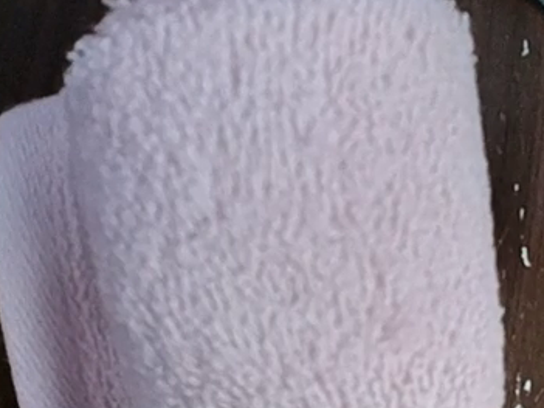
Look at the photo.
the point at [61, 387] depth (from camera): 9 cm.
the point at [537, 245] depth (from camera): 14 cm.
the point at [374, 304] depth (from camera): 6 cm.
